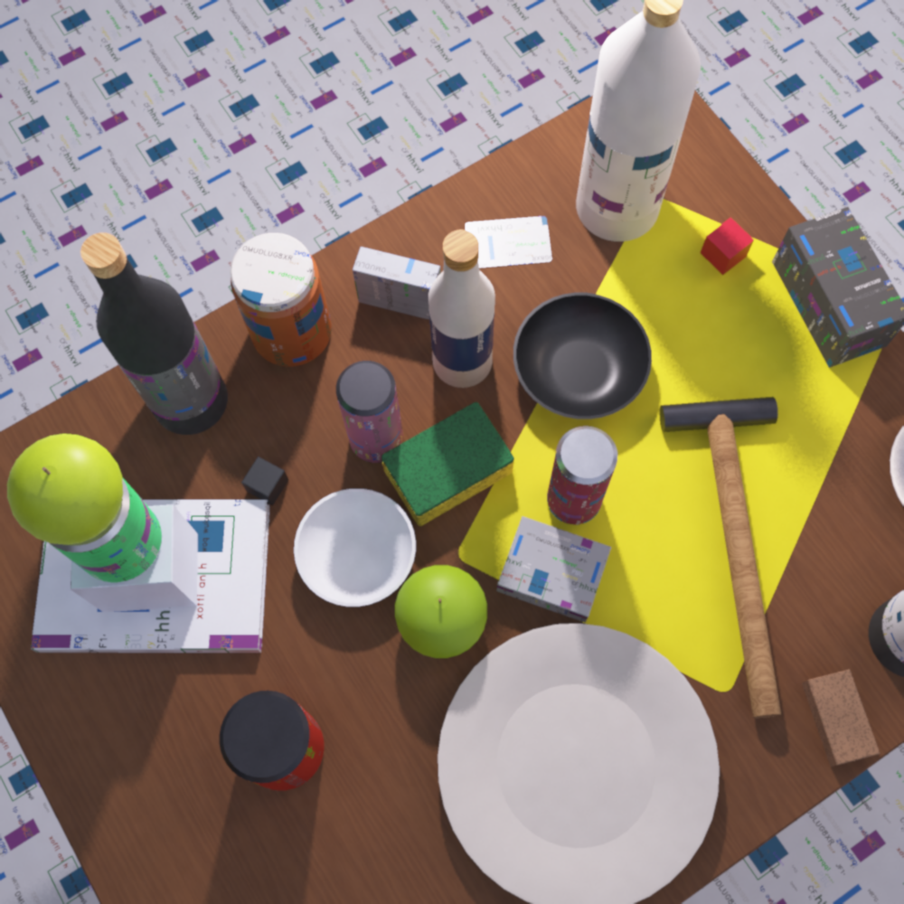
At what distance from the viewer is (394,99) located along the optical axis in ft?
7.328

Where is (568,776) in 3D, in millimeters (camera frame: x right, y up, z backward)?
(103, -288, -1036)

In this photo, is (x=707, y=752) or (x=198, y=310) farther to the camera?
(x=198, y=310)

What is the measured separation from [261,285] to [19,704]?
44.4 cm

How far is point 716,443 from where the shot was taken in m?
1.119

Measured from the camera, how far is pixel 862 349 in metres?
1.151

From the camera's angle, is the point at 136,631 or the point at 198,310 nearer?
the point at 136,631

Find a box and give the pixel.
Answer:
(553, 569)

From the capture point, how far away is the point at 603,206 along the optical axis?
1.167 meters

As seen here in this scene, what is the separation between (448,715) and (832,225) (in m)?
0.600

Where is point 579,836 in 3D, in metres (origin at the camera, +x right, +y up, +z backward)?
(0.112, -0.336, -1.019)

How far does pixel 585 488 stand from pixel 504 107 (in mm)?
1401

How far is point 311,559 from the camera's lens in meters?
1.096

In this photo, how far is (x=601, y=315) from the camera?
1172mm

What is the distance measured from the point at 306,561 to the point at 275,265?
0.904 ft

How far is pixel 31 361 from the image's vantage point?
2061mm

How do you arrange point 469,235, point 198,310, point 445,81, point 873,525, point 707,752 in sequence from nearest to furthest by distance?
point 469,235, point 707,752, point 873,525, point 198,310, point 445,81

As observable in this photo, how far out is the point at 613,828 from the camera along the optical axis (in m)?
1.021
